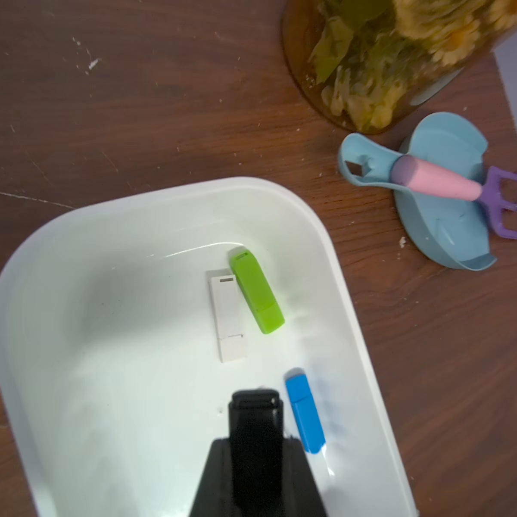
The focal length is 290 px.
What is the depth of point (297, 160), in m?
0.245
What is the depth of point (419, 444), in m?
0.260
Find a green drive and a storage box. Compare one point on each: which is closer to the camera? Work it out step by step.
Green drive: at (255, 291), depth ≈ 20.7 cm
Storage box: at (126, 348), depth ≈ 18.0 cm
Compare the depths: 18.0 < 20.7
Closer: storage box
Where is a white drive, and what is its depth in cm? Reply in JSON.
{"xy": [228, 317], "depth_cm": 20.0}
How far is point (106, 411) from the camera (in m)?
0.170
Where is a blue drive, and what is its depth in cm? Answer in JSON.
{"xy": [304, 413], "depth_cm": 21.3}
